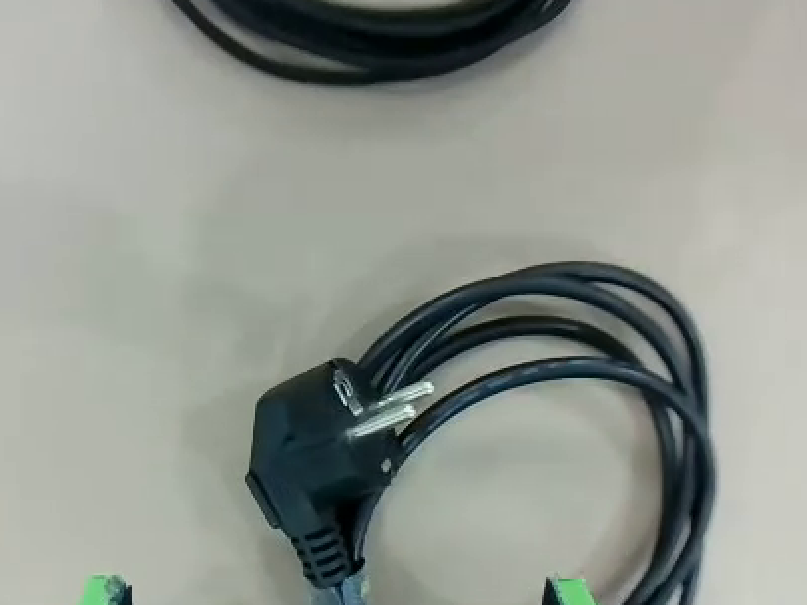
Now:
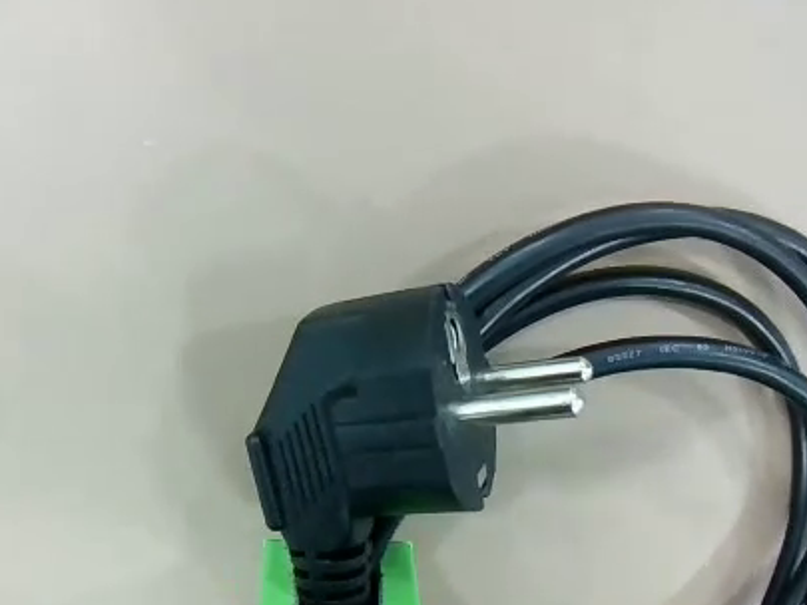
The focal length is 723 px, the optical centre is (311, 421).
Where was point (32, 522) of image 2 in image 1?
[95, 535]
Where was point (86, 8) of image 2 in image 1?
[144, 167]
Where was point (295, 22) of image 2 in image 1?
[289, 184]
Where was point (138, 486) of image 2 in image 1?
[176, 505]
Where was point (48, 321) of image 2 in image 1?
[115, 387]
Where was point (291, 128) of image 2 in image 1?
[286, 257]
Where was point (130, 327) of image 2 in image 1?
[174, 392]
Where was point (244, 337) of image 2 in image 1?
[253, 398]
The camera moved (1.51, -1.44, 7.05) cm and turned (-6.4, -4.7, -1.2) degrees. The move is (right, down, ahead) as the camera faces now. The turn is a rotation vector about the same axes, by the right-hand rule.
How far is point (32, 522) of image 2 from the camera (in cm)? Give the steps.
Same point in image 1: (95, 535)
Lens distortion: too large to triangulate
Estimated depth ~ 16.5 cm
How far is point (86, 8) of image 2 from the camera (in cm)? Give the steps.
Same point in image 1: (144, 167)
Lens distortion: too large to triangulate
Estimated depth ~ 12.9 cm
